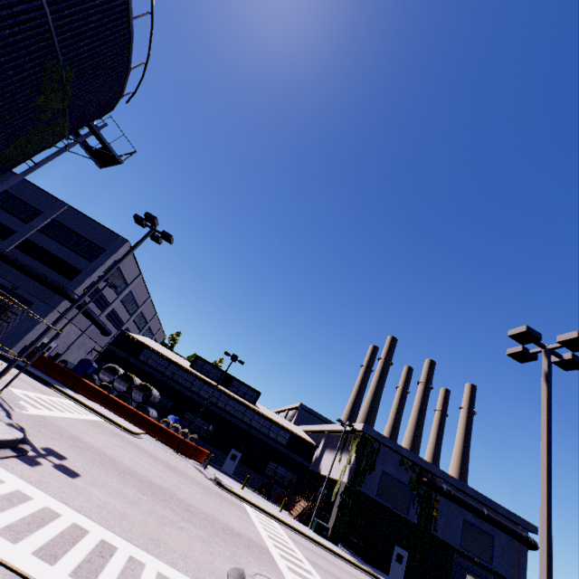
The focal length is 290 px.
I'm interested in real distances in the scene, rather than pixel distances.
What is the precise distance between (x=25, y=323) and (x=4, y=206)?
1439 centimetres

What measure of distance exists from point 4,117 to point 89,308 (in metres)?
27.0

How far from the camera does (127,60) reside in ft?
36.9

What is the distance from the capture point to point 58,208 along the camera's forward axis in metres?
32.6

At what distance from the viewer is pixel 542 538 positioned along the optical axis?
7.18 meters

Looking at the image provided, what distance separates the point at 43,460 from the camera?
27.8 feet

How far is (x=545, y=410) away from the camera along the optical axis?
876cm

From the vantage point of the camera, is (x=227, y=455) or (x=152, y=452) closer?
(x=152, y=452)

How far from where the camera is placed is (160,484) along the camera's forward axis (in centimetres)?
1337

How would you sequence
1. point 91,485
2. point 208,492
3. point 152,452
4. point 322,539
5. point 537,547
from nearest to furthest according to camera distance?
point 91,485 < point 208,492 < point 152,452 < point 322,539 < point 537,547

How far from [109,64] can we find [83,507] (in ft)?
46.6

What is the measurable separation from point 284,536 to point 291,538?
95 centimetres

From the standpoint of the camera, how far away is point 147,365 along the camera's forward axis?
36.9 m

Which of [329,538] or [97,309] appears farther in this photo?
[97,309]

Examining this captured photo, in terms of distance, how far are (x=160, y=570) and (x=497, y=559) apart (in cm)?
3999

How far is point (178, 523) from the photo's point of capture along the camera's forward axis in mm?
9859

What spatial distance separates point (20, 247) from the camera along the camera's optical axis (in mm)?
30000

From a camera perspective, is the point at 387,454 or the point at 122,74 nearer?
the point at 122,74

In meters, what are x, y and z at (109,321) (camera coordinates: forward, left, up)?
(39.88, 24.73, -4.42)

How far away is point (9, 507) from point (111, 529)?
7.75 feet

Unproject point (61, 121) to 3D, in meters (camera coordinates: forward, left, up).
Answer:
(10.68, 8.43, 6.19)

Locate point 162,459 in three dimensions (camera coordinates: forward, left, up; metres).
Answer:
(20.05, 8.80, -11.75)

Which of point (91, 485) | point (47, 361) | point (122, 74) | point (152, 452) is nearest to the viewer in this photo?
point (91, 485)
